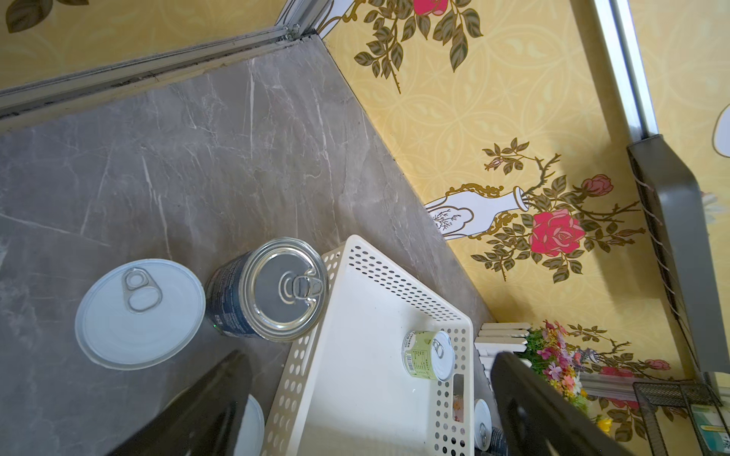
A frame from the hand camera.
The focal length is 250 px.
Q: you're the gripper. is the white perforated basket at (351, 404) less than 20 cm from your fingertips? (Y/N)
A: N.
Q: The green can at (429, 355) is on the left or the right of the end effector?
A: Hmm, right.
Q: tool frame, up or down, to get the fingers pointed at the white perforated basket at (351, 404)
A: You'd move down.
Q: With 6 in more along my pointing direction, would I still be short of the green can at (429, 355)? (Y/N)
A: Y.
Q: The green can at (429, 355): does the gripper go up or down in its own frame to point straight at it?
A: It's down.
